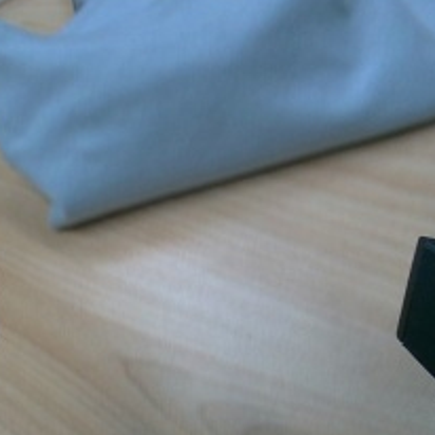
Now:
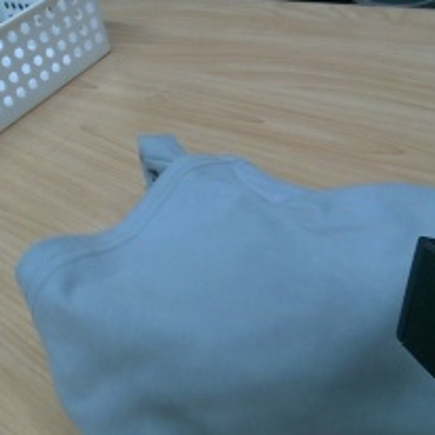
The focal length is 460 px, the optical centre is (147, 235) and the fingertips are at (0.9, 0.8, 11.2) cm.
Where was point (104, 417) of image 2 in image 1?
[40, 144]
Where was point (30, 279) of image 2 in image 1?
out of view
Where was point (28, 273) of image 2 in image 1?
out of view
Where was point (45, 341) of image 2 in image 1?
out of view
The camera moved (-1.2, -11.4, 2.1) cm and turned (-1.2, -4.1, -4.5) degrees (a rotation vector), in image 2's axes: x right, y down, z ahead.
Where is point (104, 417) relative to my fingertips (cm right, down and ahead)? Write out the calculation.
In image 1: (40, 144)
Lens distortion: small
With the camera's turn undone = (40, 144) rotated by (1.2, 4.1, 4.5) degrees = (81, 128)
Parallax in y = 128 - 417 = -289 px
Pixels from centre = 128 - 235 = -107 px
Depth = (focal length · move down - pixels from centre · move ahead) / parallax = (460 · (-11.4) - (-107) · 2.1) / (-289) = (-5244 - (-224.7)) / (-289) = -5019.3 / (-289) = 17.4 cm
Right of the camera = (x - centre x) · depth / focal length = (104 - 147) · 17.4 / 460 = -1.6 cm
Down from the camera = (y - centre y) · depth / focal length = (417 - 235) · 17.4 / 460 = 6.9 cm
Offset = (right, down, depth) - fingertips = (-1.6, 6.9, 17.4) - (0.9, 0.8, 11.2) = (-2.5, 6.1, 6.2) cm
Between the fingers? no
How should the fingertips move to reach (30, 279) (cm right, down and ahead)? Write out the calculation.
In image 1: out of view, so can't triangulate
Estimated depth ≈ 18.5 cm
Right of the camera = (x - centre x) · depth / focal length = (30 - 147) · 18.5 / 460 = -4.7 cm
Down from the camera = (y - centre y) · depth / focal length = (279 - 235) · 18.5 / 460 = 1.8 cm
Offset = (right, down, depth) - fingertips = (-4.7, 1.8, 18.5) - (0.9, 0.8, 11.2) = (-5.6, 1.0, 7.3) cm
Between the fingers? no
